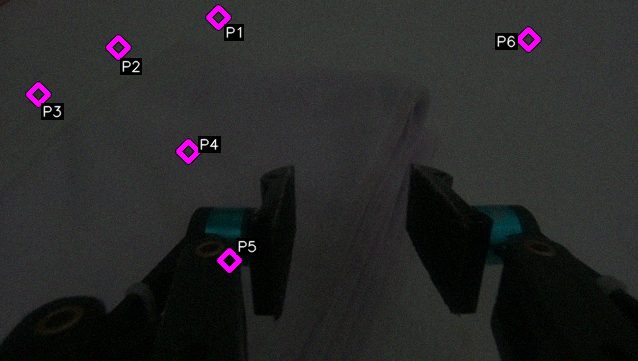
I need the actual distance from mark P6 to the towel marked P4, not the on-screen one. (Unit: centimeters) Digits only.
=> 24.4
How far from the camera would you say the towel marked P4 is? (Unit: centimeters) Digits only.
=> 20.1
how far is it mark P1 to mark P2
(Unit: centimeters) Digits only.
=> 8.7
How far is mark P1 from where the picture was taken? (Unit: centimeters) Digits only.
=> 28.1
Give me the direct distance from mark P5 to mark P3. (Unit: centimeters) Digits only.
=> 27.9
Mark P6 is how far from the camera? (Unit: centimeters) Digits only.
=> 22.9
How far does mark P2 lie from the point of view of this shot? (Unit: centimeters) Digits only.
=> 27.0
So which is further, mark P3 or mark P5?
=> mark P3
